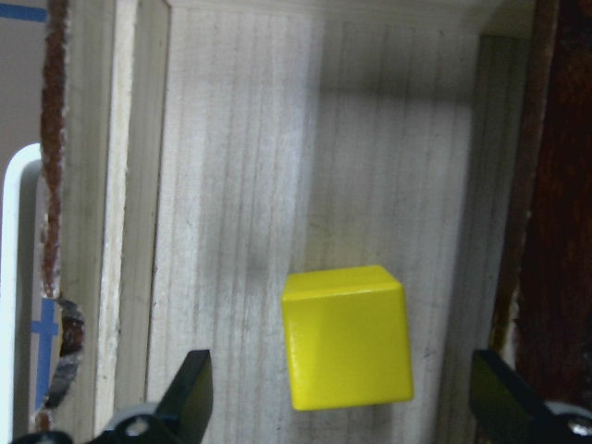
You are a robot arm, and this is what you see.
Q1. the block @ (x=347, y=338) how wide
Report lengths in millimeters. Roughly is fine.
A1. 49mm, roughly.

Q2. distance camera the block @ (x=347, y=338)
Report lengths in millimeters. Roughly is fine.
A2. I'd estimate 171mm.

